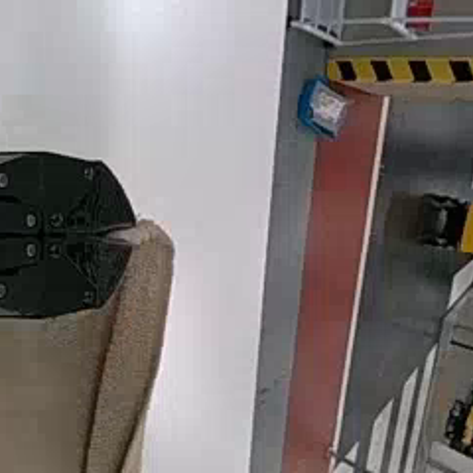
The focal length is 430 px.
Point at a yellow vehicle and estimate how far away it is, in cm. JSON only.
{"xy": [470, 227], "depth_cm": 447.0}
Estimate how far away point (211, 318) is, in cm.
61.8
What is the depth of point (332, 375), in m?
3.201
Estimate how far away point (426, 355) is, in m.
5.760
